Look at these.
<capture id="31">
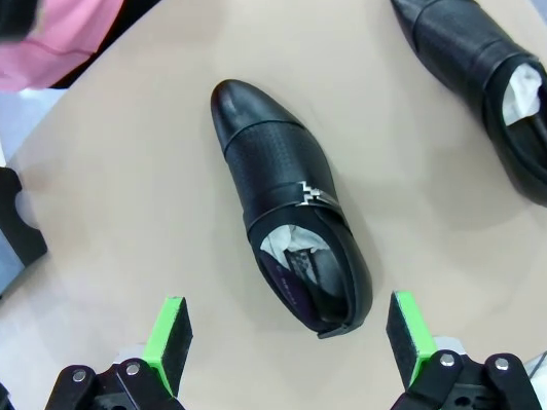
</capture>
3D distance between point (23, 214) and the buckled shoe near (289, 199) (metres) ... 0.469
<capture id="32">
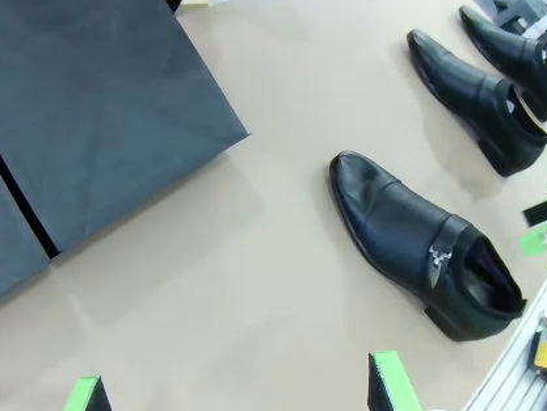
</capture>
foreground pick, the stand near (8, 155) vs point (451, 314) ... stand near (8, 155)
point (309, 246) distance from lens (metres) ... 0.510
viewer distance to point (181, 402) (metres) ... 0.397
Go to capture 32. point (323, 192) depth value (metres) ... 0.544
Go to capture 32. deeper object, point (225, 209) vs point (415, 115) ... point (415, 115)
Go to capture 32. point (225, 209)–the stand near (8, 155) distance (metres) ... 0.224
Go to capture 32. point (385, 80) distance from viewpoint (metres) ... 0.666
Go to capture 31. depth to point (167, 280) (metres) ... 0.452
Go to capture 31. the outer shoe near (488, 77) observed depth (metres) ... 0.239
